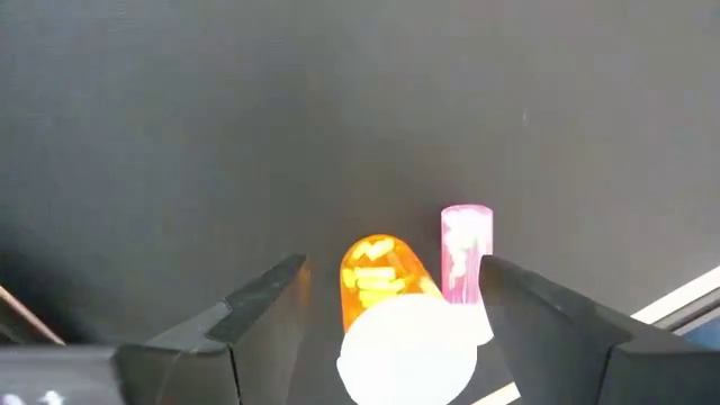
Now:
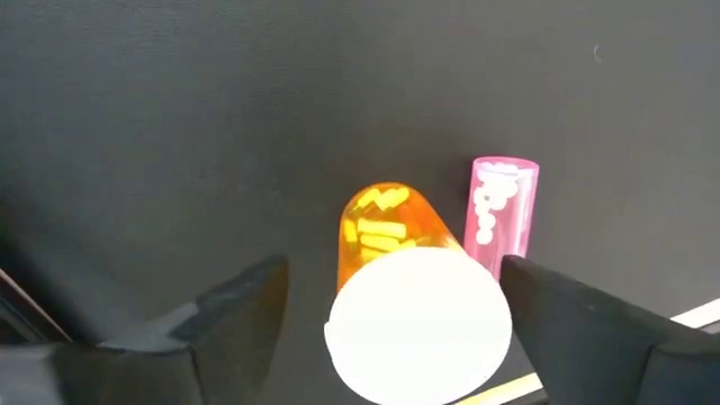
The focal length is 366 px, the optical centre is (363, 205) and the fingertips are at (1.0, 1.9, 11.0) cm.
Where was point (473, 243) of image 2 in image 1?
[449, 276]
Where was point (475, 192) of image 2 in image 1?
[445, 236]
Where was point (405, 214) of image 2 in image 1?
[392, 259]
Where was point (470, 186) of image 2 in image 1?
[441, 232]
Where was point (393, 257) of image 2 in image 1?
[387, 305]
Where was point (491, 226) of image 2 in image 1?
[463, 261]
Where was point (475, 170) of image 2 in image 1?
[443, 219]
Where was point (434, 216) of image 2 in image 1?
[415, 259]
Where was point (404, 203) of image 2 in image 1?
[390, 251]
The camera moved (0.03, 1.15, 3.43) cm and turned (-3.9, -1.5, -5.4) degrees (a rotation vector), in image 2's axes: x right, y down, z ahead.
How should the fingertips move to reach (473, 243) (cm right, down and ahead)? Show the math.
Same point in image 1: (449, 276)
Lens distortion: small
Without the rotation = (449, 276) rotated by (3.9, 1.5, 5.4) degrees = (452, 259)
Disparity in x = 452 - 473 = -21 px
Pixels from centre = 452 - 363 = 89 px
Depth = (focal length * move right - pixels from centre * move ahead) / disparity = (366 * 0.03 - 89 * 3.43) / (-21) = (10.98 - 305.27) / (-21) = -294.29 / (-21) = 14.0 cm
Right of the camera = (x - centre x) * depth / focal length = (473 - 363) * 14.0 / 366 = 4.2 cm
Down from the camera = (y - centre y) * depth / focal length = (243 - 205) * 14.0 / 366 = 1.5 cm
From the fingertips = (right, down, depth) - fingertips = (4.2, 1.5, 14.0) - (1.0, 1.9, 11.0) = (3.2, -0.4, 3.0) cm
Would closing now pinch that exact spot? no
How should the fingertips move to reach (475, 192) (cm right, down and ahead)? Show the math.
Same point in image 1: (445, 236)
Lens distortion: small
Without the rotation = (445, 236) rotated by (3.9, 1.5, 5.4) degrees = (453, 219)
Disparity in y = 219 - 192 = 27 px
Pixels from centre = 219 - 205 = 14 px
Depth = (focal length * move down - pixels from centre * move ahead) / disparity = (366 * 1.15 - 14 * 3.43) / 27 = (420.9 - 48.02) / 27 = 372.88 / 27 = 13.8 cm
Right of the camera = (x - centre x) * depth / focal length = (475 - 363) * 13.8 / 366 = 4.2 cm
Down from the camera = (y - centre y) * depth / focal length = (192 - 205) * 13.8 / 366 = -0.5 cm
From the fingertips = (right, down, depth) - fingertips = (4.2, -0.5, 13.8) - (1.0, 1.9, 11.0) = (3.2, -2.4, 2.8) cm
Would closing now pinch that exact spot? no
